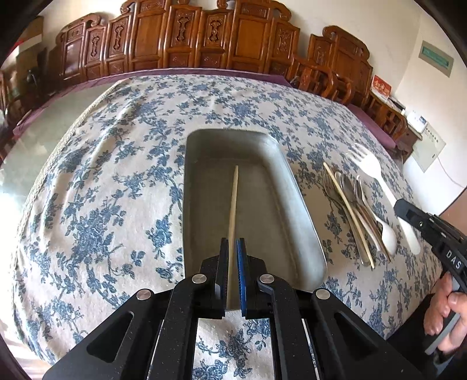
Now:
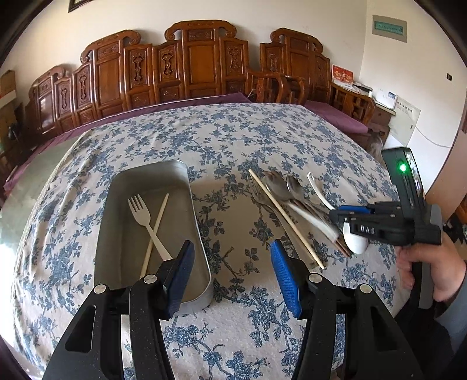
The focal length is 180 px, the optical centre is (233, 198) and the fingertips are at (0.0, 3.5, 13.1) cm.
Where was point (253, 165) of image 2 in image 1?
[319, 158]
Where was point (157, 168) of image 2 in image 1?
[239, 135]
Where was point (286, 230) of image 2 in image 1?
[351, 228]
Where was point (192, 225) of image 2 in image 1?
[276, 206]
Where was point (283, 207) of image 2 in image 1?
[348, 205]
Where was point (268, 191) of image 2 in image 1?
[341, 189]
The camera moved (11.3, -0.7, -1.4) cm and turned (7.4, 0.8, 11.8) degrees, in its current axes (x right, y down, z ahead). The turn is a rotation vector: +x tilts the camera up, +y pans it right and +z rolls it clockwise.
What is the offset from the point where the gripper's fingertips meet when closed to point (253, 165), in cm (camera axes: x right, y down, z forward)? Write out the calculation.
Match in image 1: (319, 158)
Lens distortion: too large to triangulate
Estimated depth: about 35.0 cm
Right of the camera = (x - centre x) * depth / focal length = (253 - 233) * 35.0 / 180 = 3.9 cm
Down from the camera = (y - centre y) * depth / focal length = (165 - 198) * 35.0 / 180 = -6.4 cm
From the fingertips = (right, down, depth) - fingertips = (3.9, -6.4, 35.0) - (0.0, 3.5, 13.1) = (3.9, -9.9, 21.9) cm
Would the fingertips close on that exact spot? no
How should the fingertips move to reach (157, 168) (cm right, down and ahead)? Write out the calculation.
Match in image 1: (239, 135)
Lens distortion: too large to triangulate
Estimated depth: about 26.2 cm
Right of the camera: about -12.0 cm
Down from the camera: about -4.8 cm
From the fingertips = (right, down, depth) - fingertips = (-12.0, -4.8, 26.2) - (0.0, 3.5, 13.1) = (-12.0, -8.3, 13.1) cm
Would the fingertips close on that exact spot? no
